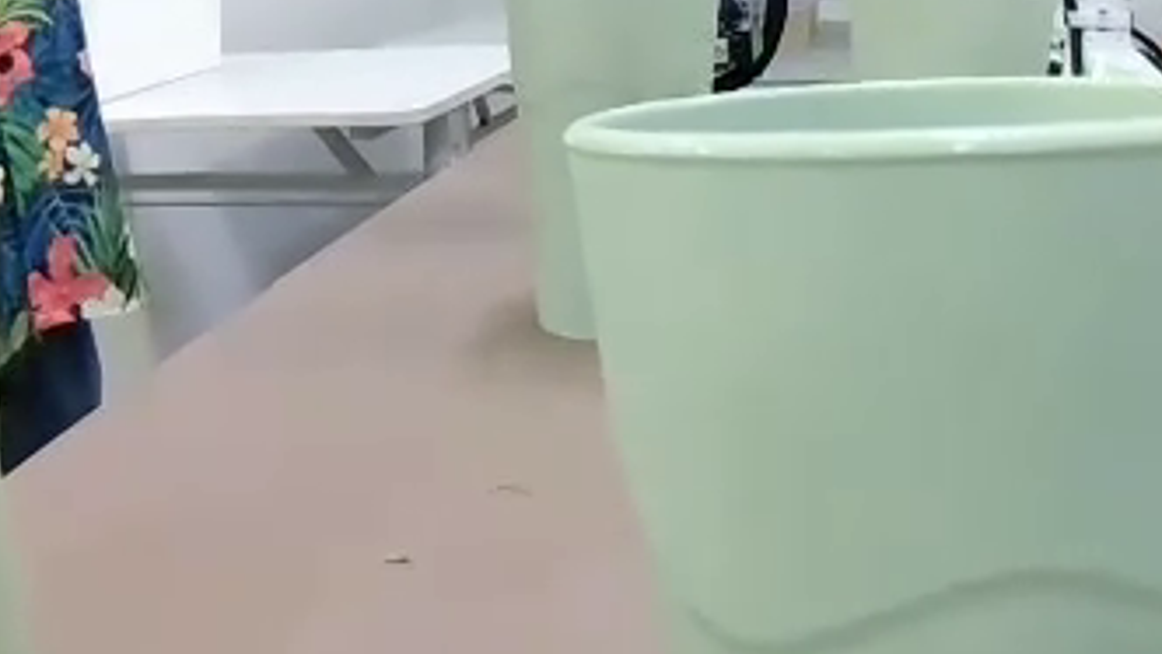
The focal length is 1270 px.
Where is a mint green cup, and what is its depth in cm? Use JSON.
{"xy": [918, 22], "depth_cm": 48.7}
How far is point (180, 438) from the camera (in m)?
0.457
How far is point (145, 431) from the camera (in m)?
0.466
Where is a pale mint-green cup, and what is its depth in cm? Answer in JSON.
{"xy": [943, 340], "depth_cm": 10.3}
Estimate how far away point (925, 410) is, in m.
0.105
